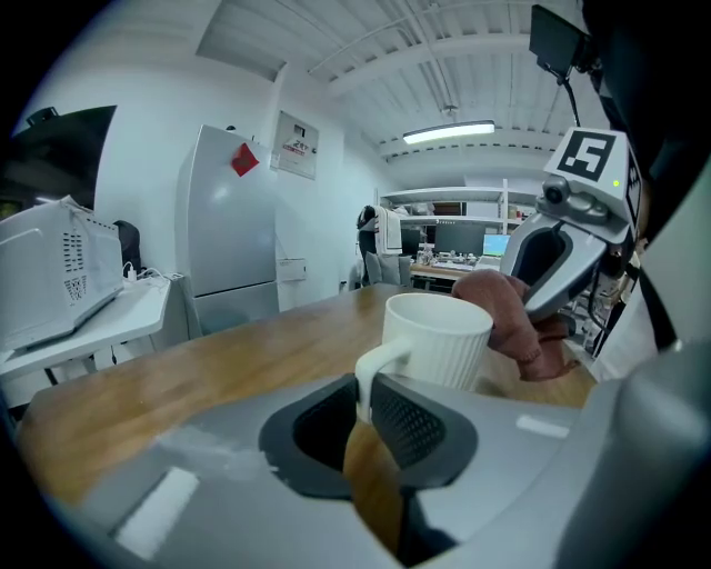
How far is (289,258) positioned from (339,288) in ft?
3.113

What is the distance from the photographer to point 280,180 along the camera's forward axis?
3.882ft

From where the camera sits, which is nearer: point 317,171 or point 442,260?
point 317,171

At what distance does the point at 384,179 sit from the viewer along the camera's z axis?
278.3cm

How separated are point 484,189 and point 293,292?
2706 millimetres

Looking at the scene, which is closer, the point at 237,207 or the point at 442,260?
the point at 237,207

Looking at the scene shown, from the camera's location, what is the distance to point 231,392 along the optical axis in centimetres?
13.6

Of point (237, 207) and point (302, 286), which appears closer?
point (237, 207)

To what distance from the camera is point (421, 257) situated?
1.734m

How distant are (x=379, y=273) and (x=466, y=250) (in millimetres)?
1224

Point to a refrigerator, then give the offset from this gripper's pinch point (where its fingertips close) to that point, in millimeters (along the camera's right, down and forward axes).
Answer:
(228, 228), offset (-669, -356, 586)

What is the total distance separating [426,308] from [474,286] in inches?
1.74

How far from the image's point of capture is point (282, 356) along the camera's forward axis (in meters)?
0.212

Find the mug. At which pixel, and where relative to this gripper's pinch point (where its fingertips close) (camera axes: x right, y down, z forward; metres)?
(441, 339), offset (0.045, -0.020, -0.012)

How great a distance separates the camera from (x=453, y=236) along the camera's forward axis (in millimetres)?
1794

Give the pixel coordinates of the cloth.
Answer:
[517,323]

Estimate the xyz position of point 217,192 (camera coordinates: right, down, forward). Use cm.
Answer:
(-68.3, -46.0, 59.9)

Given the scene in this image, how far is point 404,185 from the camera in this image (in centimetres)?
319.7

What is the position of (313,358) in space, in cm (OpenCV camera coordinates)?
(-6.1, 9.6, 21.4)

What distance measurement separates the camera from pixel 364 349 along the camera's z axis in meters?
0.241
